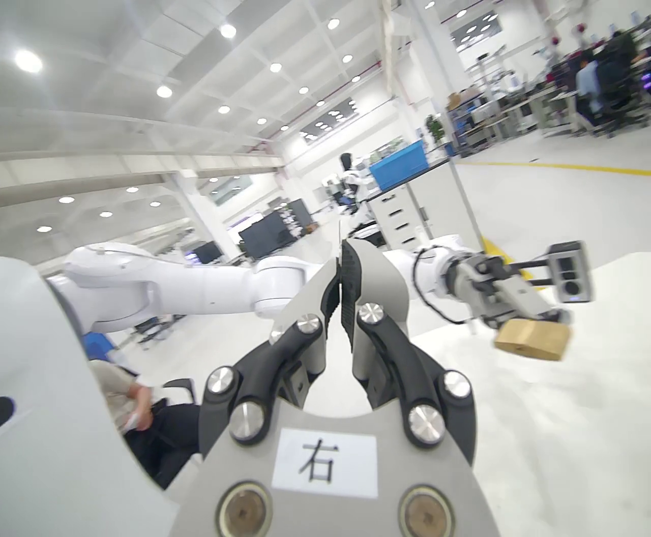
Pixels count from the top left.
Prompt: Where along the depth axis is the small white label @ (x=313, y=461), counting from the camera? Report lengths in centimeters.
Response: around 4.8 centimeters

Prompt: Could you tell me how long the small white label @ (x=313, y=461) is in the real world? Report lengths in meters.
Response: around 0.021 meters

